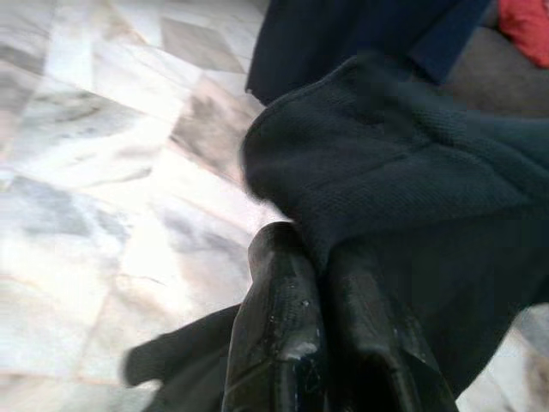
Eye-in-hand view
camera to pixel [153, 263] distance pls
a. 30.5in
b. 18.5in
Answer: a. 30.5in
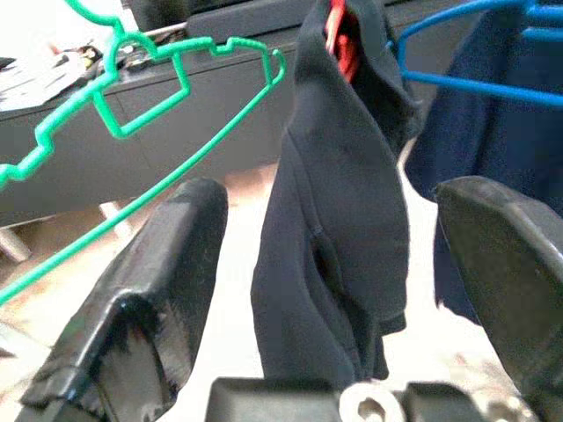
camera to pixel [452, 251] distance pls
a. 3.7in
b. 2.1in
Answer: a. 3.7in
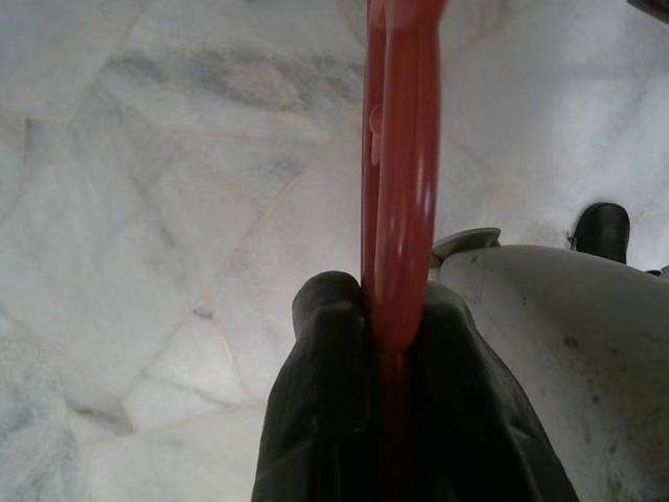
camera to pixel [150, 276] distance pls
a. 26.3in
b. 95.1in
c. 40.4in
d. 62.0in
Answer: a. 26.3in
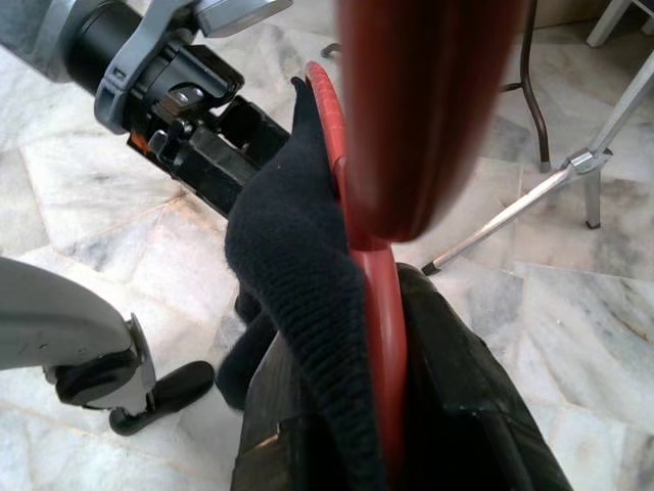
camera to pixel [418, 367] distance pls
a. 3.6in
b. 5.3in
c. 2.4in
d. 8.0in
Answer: c. 2.4in
